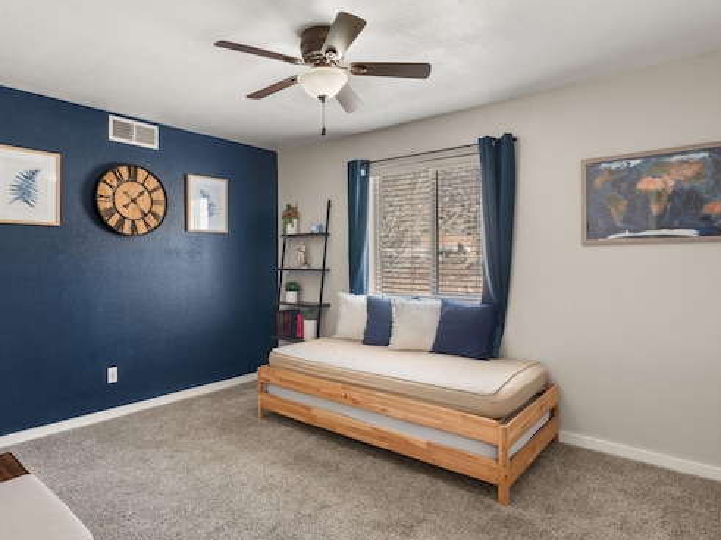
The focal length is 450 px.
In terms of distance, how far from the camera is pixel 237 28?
7.58 ft

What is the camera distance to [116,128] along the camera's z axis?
3.64 meters

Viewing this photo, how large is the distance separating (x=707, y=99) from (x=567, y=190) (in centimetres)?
89

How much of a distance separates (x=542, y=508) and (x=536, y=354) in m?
1.19

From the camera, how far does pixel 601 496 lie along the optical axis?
8.08 feet

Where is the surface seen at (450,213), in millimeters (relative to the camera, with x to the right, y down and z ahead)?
(758, -482, 3794)

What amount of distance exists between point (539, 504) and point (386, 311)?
1820 mm

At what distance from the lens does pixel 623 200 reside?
9.54ft

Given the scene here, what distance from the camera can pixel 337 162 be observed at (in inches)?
177

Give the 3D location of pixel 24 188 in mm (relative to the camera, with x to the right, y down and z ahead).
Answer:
(-2417, -587, 3153)

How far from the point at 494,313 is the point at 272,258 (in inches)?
103

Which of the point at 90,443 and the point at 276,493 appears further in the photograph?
the point at 90,443

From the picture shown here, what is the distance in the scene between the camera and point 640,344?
2.89m

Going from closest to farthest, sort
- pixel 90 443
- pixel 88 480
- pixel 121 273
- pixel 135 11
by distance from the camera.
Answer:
pixel 135 11
pixel 88 480
pixel 90 443
pixel 121 273

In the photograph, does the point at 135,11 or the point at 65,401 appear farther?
the point at 65,401

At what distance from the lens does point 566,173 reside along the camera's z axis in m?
3.14

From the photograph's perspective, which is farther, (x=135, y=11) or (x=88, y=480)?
(x=88, y=480)

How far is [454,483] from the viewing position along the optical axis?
2.60 metres

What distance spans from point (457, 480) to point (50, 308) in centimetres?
310

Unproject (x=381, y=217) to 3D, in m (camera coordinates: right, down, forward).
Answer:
(0.19, -0.50, 4.26)

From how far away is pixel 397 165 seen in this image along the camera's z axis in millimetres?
4065

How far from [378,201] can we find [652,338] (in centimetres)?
245

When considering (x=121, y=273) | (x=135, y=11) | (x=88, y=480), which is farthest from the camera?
(x=121, y=273)
